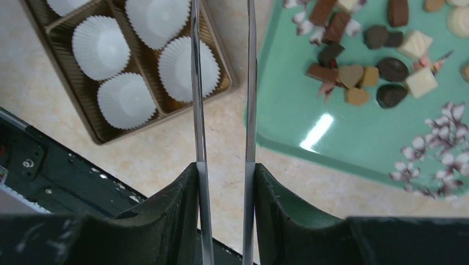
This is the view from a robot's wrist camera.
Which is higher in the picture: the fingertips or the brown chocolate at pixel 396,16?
the brown chocolate at pixel 396,16
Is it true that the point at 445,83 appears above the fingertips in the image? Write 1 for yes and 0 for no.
1
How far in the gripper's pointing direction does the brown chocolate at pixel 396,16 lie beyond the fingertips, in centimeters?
approx. 19 cm
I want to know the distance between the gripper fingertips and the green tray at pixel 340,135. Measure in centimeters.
approx. 22 cm
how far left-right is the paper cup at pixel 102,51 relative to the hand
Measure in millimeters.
left: 172 mm
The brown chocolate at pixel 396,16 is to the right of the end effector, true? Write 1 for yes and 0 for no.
1
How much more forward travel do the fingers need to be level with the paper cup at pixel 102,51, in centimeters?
approx. 21 cm
